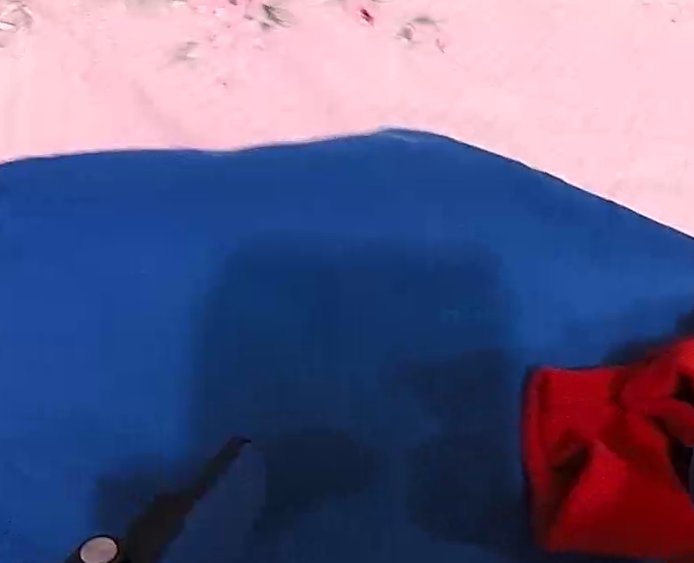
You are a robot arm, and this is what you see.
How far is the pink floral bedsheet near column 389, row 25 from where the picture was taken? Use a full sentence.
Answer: From where the picture was taken, the pink floral bedsheet near column 389, row 25 is about 24.7 cm away.
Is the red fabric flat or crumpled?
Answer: Crumpled
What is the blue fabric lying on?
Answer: The blue fabric is lying on a pale pink sheet with a floral pattern.
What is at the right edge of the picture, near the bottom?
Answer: It is a piece of red cloth.
